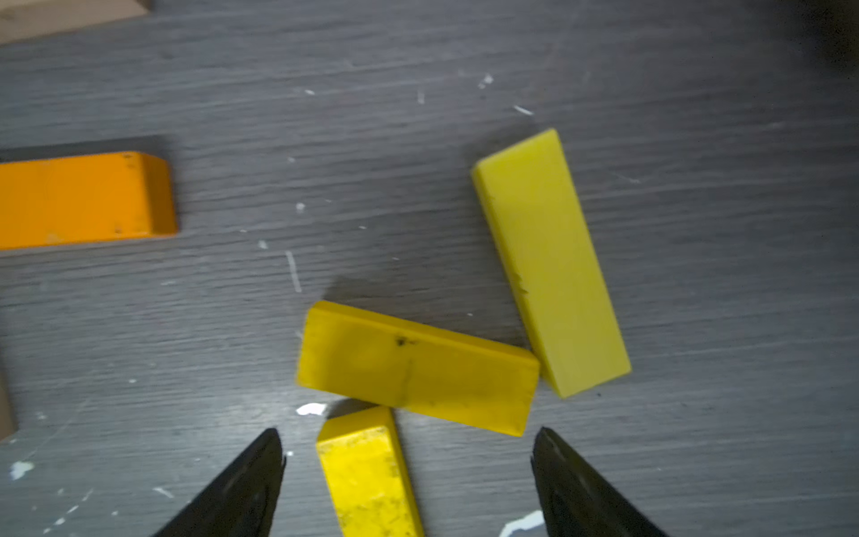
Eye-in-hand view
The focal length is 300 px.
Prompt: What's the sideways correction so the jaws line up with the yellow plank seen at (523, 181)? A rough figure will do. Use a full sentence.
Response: Measured sideways from the fingers, the position of the yellow plank seen at (523, 181) is 0.04 metres right.

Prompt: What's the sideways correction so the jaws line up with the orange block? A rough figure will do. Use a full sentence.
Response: Measured sideways from the fingers, the position of the orange block is 0.12 metres left.

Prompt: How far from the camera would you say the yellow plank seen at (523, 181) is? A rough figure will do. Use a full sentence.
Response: From the viewpoint of this photo, the yellow plank seen at (523, 181) is 0.11 metres away.

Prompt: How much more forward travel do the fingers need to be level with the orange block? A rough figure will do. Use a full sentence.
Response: Along the tool axis, the orange block sits beyond the tool tip by 0.05 metres.

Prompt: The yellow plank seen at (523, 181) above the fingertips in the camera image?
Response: Yes.

